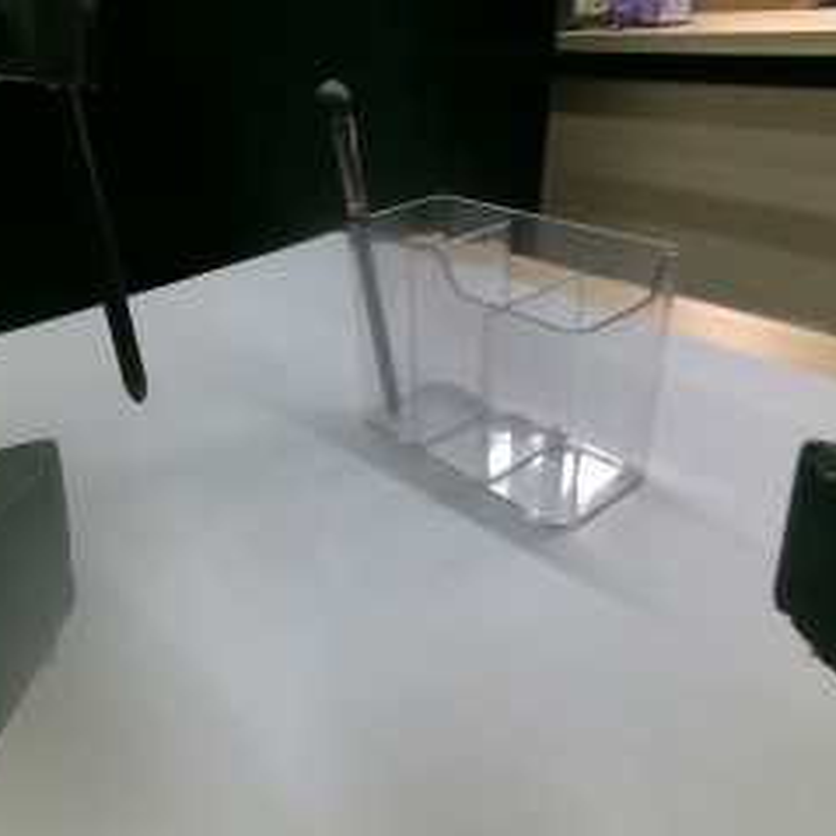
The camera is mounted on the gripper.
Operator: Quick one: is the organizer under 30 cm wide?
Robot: yes
